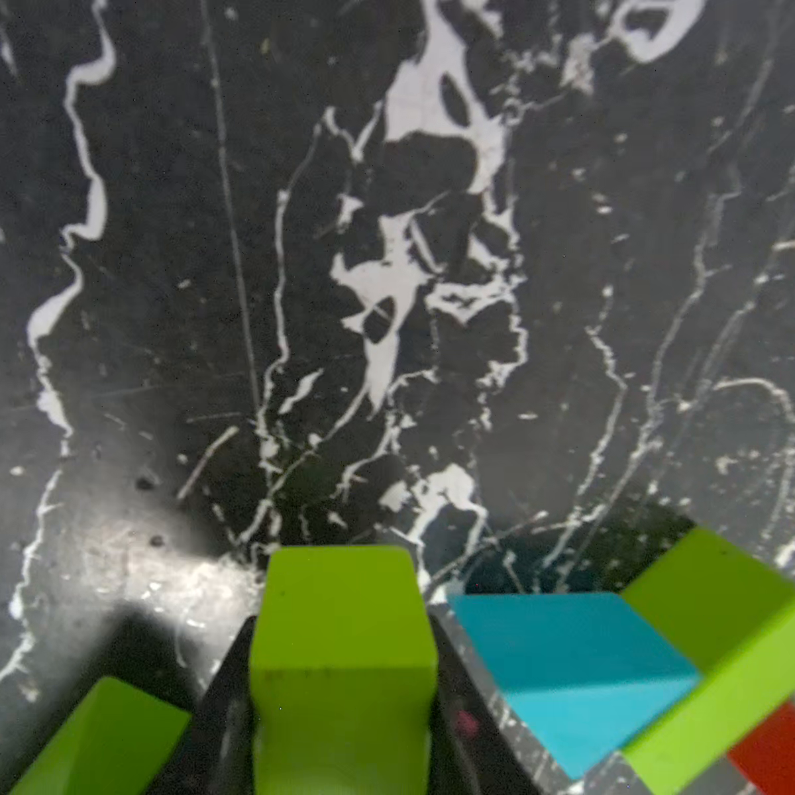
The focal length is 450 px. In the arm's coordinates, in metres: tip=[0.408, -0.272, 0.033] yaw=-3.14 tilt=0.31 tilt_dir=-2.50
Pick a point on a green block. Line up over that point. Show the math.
Green block: pixel (339, 660)
Where the gripper would land: (344, 642)
Offset right in the image ≈ -0.007 m
Offset up in the image ≈ 0.021 m (measured parallel to the ground, though from here the point appears below the landing spot)
Image right, in the arm's axes = (cos(yaw), sin(yaw)) = (cos(-3.14), sin(-3.14)) = (-1.000, -0.002)
Image up, in the arm's axes = (-sin(yaw), cos(yaw)) = (0.002, -1.000)
Move = offset right × image right + offset up × image up = -0.007 × (-1.000, -0.002) + 0.021 × (0.002, -1.000) = (0.007, -0.021) m
New position = tip + move = (0.408, -0.272) + (0.007, -0.021) = (0.415, -0.293) m
Length of the move = √(0.007² + (-0.021)²) = 0.022 m
Lined up already (within 0.02 m)? 0.022 ≥ 0.02, so no
